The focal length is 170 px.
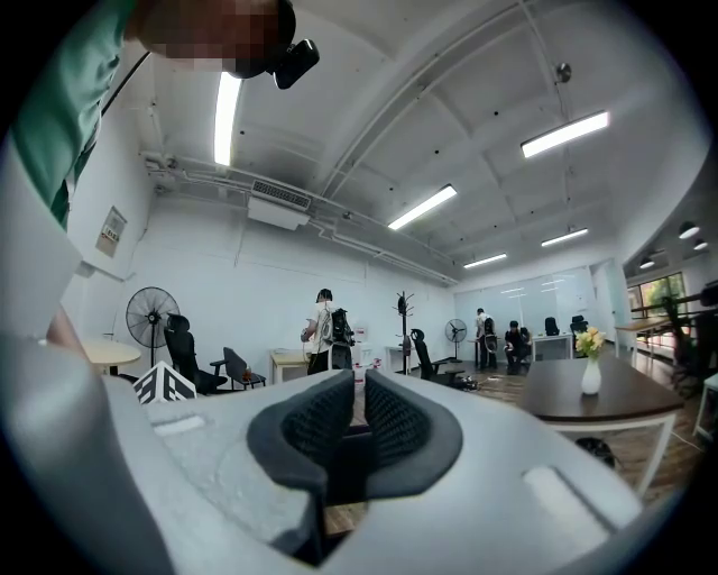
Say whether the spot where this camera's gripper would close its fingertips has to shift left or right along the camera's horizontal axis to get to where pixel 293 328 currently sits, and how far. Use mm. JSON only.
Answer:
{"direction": "left", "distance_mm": 1188}

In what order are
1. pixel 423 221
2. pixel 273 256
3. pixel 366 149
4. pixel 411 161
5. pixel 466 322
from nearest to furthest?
pixel 366 149 < pixel 411 161 < pixel 273 256 < pixel 423 221 < pixel 466 322

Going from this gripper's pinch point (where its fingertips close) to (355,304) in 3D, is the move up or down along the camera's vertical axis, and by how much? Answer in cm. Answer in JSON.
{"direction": "down", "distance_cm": 36.5}

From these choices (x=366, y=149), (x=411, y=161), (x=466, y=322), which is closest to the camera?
(x=366, y=149)

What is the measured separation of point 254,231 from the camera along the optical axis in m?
2.663

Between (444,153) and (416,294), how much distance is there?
3.605 meters

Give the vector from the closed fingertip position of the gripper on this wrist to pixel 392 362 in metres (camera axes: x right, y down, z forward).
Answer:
(0.733, 1.792, 3.707)

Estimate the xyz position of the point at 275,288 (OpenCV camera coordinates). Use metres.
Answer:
(-1.499, 0.047, 2.740)

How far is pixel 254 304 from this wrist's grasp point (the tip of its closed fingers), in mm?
2989

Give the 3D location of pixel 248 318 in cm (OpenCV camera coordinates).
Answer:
(-183.8, 53.6, 241.3)

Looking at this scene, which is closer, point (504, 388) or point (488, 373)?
point (504, 388)

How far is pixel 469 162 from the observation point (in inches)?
85.68

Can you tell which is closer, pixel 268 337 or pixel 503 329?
pixel 268 337

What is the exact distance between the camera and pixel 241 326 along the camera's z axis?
2.333 metres

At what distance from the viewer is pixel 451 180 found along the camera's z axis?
2629 millimetres

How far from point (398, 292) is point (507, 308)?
3.400m

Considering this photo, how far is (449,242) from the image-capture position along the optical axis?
491.3cm

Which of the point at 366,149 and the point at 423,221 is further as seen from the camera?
the point at 423,221

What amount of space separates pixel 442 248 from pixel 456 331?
285.1 centimetres

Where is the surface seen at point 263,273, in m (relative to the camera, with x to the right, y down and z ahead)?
(-1.700, -0.205, 2.661)

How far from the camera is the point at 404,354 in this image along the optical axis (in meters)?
2.401

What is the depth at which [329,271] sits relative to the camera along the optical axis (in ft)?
11.140

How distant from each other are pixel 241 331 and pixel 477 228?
5.883 metres

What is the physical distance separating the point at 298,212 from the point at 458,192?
10.104ft

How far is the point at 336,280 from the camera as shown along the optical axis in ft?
11.285

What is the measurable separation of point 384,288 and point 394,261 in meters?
0.710

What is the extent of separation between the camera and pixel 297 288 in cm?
296.5
